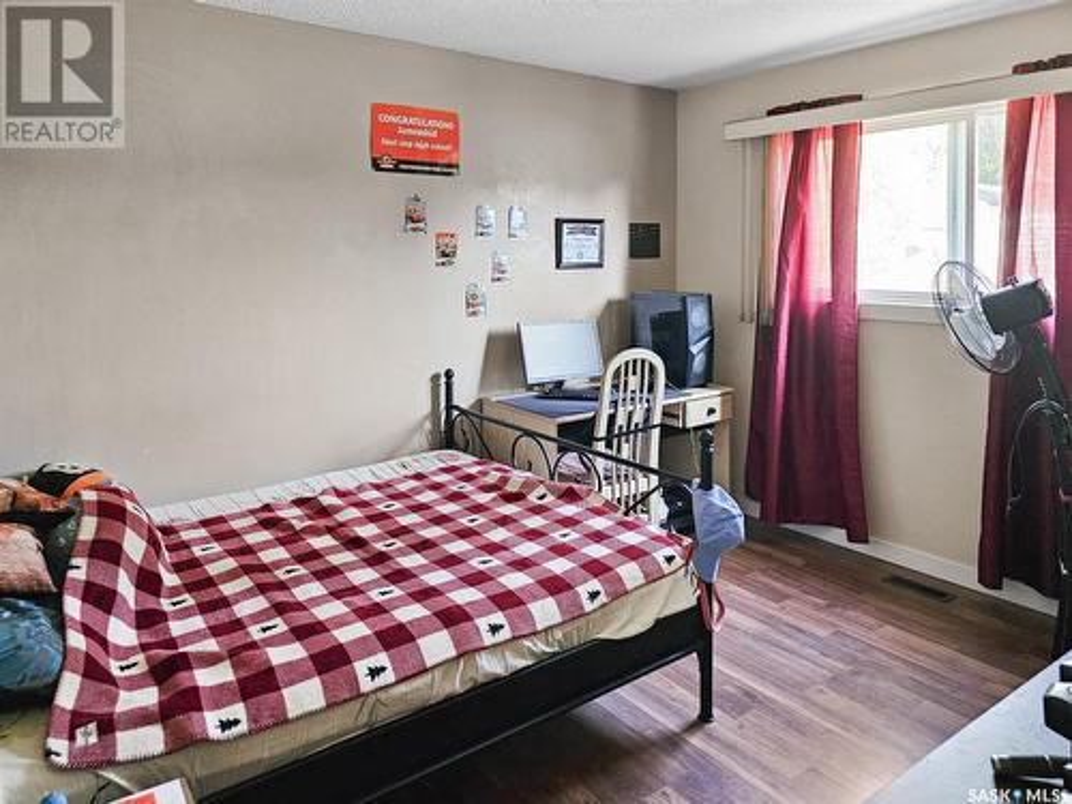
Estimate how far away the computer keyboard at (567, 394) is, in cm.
385.5
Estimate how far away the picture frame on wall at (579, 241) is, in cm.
409.8
